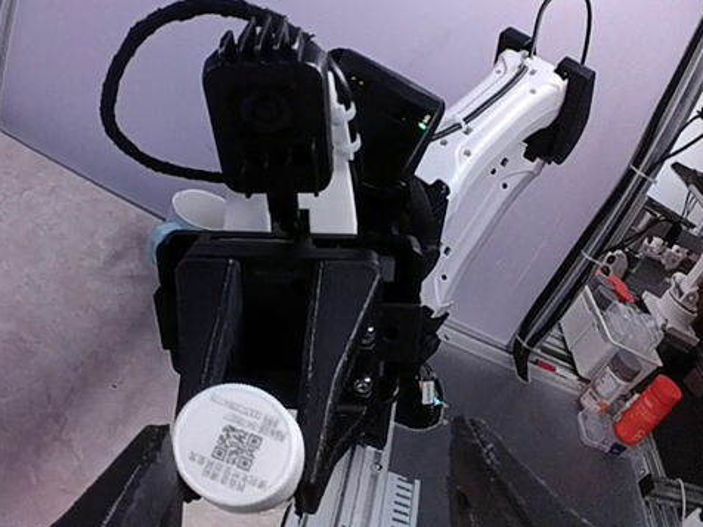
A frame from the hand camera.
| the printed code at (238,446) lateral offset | Left: 1.5 centimetres. |
